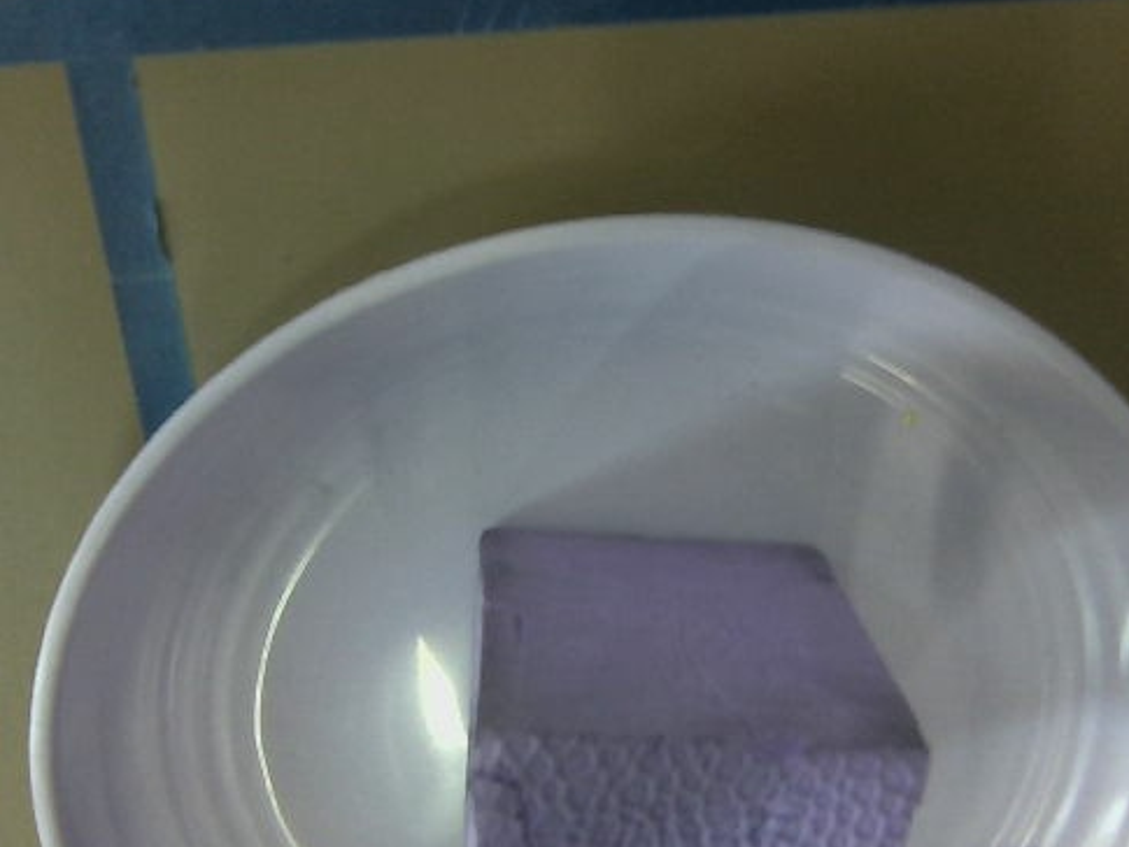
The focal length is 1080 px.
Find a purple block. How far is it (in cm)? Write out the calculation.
Location: (699, 766)
Endpoints: (470, 790), (917, 798)
Size in pixels = √((917 − 470)² + (798 − 790)²) = 447 px
Physical size ≈ 5.6 cm
Distance from the camera = focal length × physical size / size in pixels = 1080 × 5.6 / 447 = 13.5 cm
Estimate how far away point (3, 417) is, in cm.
17.9
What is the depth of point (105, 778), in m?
0.180
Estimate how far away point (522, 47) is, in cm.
16.1
